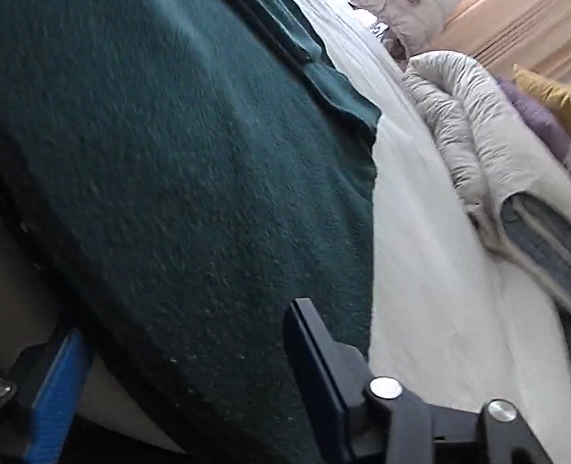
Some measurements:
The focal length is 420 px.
The range from the camera to pixel column 357, row 52 is 82.8 centimetres.
The range from the camera to pixel column 445, row 89 is 141.5 centimetres.
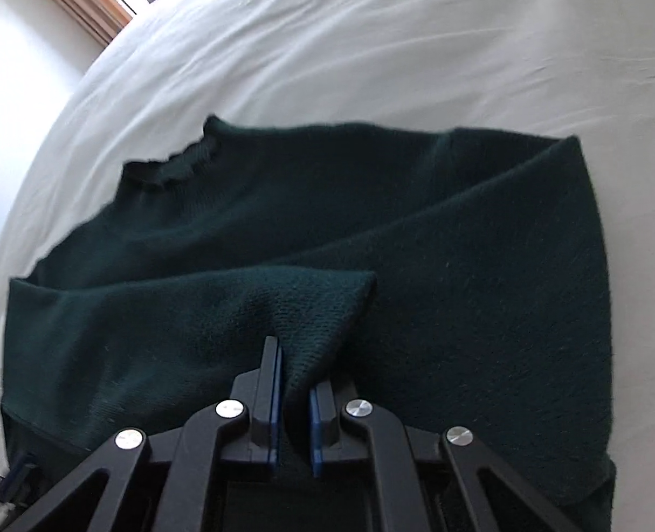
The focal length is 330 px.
The range from the camera to pixel column 401, row 201 is 17.3 centimetres.
The range from the camera to pixel column 285, row 96 is 24.9 centimetres.
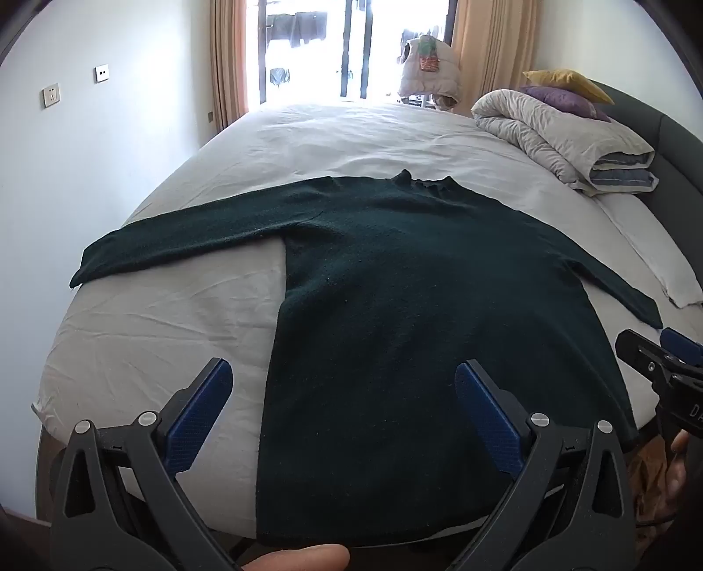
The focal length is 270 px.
The range from the camera to pixel column 267, row 261 is 32.6 centimetres.
The range from the camera to pixel column 447, row 339 is 26.2 centimetres.
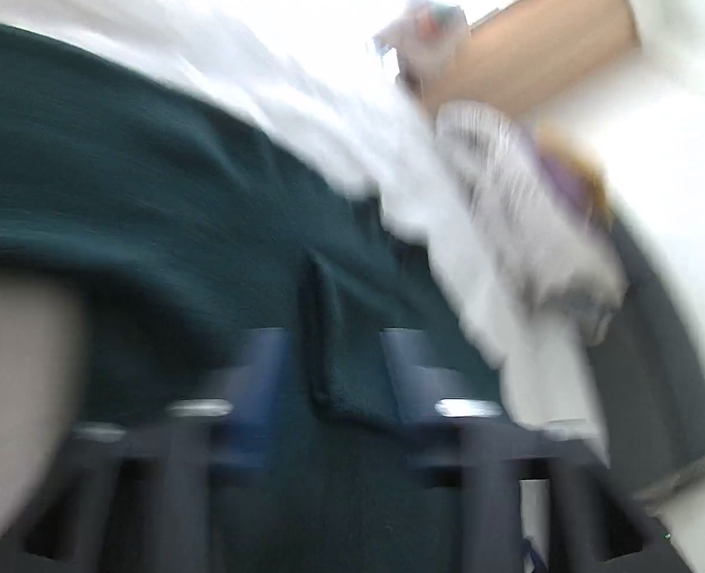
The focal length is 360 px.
The range from the camera to pixel column 555, row 331 is 115.7 centimetres.
The range from the camera to pixel column 476, row 158 is 125.9 centimetres.
